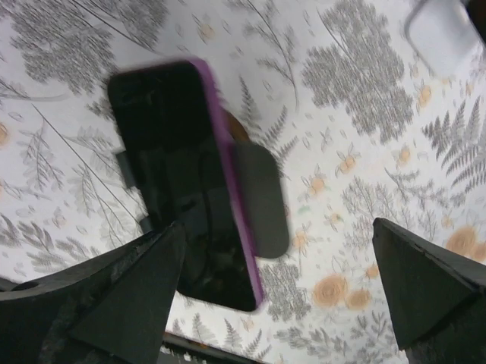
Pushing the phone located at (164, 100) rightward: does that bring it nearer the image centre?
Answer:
Yes
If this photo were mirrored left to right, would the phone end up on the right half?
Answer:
Yes
